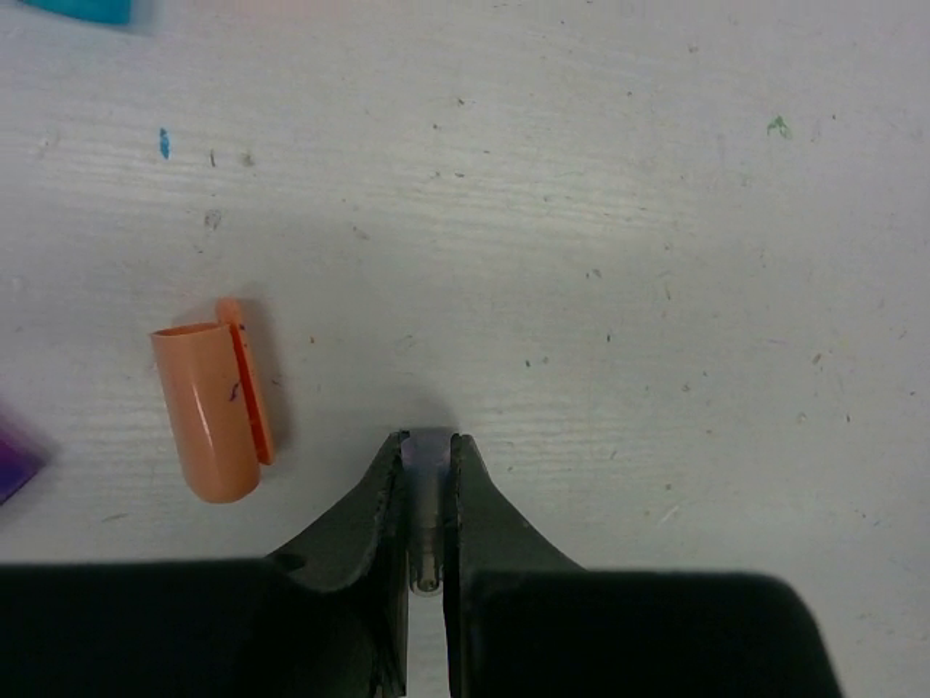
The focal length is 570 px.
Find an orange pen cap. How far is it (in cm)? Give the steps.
Pixel: (205, 359)
Endpoints: (196, 324), (238, 498)
Span in the image = sqrt((238 - 196)^2 + (498 - 324)^2) = 179 px
Real span: about 3.9 cm
Distance from the camera = focal length * real span / span in the image = 570 * 3.9 / 179 = 12.4 cm
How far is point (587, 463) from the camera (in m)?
0.163
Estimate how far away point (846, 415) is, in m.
0.177
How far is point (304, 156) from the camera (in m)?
0.134
